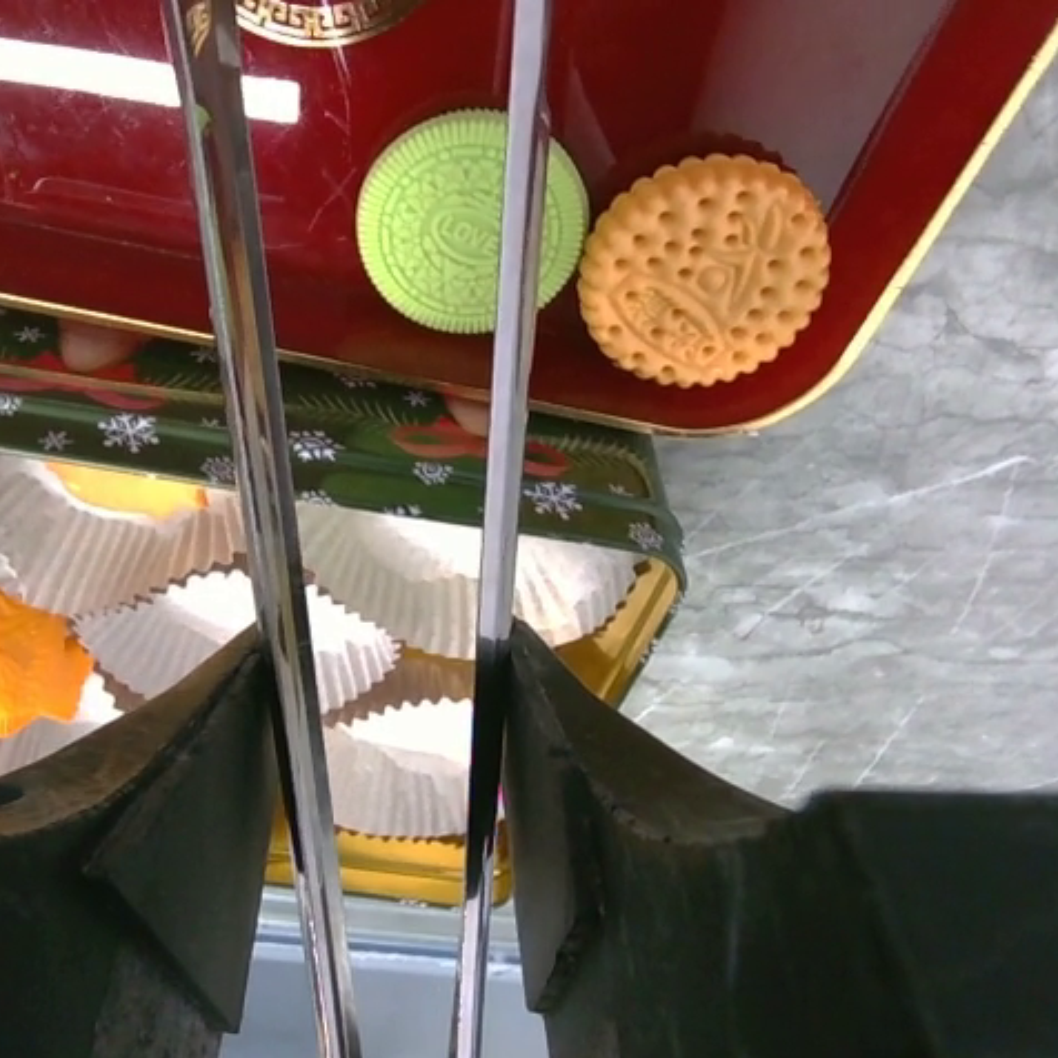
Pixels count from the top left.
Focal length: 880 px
Operator: The tan cookie at (703, 272) — how wide is it in reality? Use inches. Round it. Don't use digits.
Robot: two inches
Operator: So how far away from us is the green round in this picture? Use inches. Round it. Don't use digits.
Robot: six inches
Operator: the depth at the tan cookie at (703, 272)? Use inches. Round it. Don't use digits.
Robot: seven inches
